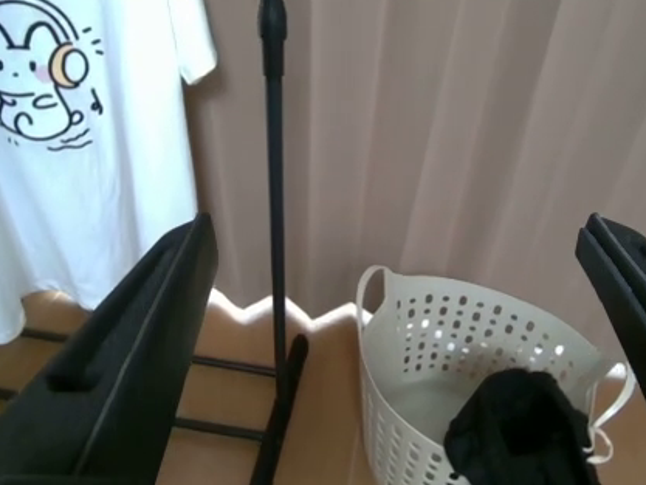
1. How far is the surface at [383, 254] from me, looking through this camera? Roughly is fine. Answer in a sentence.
From where the picture was taken, the surface at [383, 254] is about 1169 millimetres away.
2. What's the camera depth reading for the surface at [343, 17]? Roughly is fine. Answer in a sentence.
The distance between the lens and the surface at [343, 17] is 843 millimetres.
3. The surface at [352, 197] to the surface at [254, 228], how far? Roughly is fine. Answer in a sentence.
Measured in 3D, the distance from the surface at [352, 197] to the surface at [254, 228] is 252 millimetres.
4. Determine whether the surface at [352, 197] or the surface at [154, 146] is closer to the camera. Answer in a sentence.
Between the surface at [352, 197] and the surface at [154, 146], the one closer to the camera is the surface at [154, 146].
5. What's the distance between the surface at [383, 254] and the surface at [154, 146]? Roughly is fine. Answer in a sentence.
Going straight from the surface at [383, 254] to the surface at [154, 146] covers 547 millimetres.
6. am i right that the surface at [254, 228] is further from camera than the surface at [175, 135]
yes
